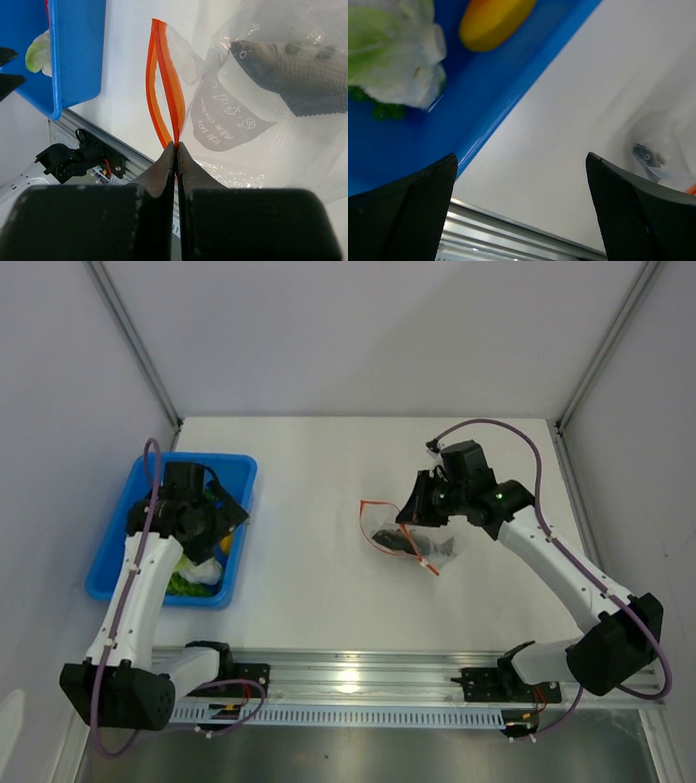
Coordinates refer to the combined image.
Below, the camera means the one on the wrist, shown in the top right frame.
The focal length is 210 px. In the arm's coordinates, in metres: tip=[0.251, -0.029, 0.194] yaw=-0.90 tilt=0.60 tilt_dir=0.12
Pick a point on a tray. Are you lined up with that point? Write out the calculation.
Tray: pixel (522, 81)
Going straight down, the gripper lands at: (479, 98)
Error right in the image: about 0.016 m
Error up in the image: about 0.045 m
Image right, in the arm's axes = (cos(yaw), sin(yaw)) = (cos(-0.90), sin(-0.90)) = (0.622, -0.783)
Image up, in the arm's axes = (-sin(yaw), cos(yaw)) = (0.783, 0.622)
Move = error right * image right + error up * image up = 0.016 * (0.622, -0.783) + 0.045 * (0.783, 0.622) = (0.045, 0.015) m
Target = tip + move = (0.251, -0.029) + (0.045, 0.015) = (0.296, -0.014) m
Distance to move = sqrt(0.045^2 + 0.015^2) = 0.047 m
Lined up (within 0.02 m)? 0.047 >= 0.02, so no
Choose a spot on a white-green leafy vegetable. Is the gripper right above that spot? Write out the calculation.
White-green leafy vegetable: pixel (392, 54)
Going straight down, the gripper lands at: (479, 98)
Error right in the image: about -0.080 m
Error up in the image: about 0.066 m
Image right, in the arm's axes = (cos(yaw), sin(yaw)) = (cos(-0.90), sin(-0.90)) = (0.622, -0.783)
Image up, in the arm's axes = (-sin(yaw), cos(yaw)) = (0.783, 0.622)
Move = error right * image right + error up * image up = -0.080 * (0.622, -0.783) + 0.066 * (0.783, 0.622) = (0.002, 0.104) m
Target = tip + move = (0.251, -0.029) + (0.002, 0.104) = (0.253, 0.075) m
Distance to move = sqrt(0.002^2 + 0.104^2) = 0.104 m
Lined up (within 0.02 m)? 0.104 >= 0.02, so no
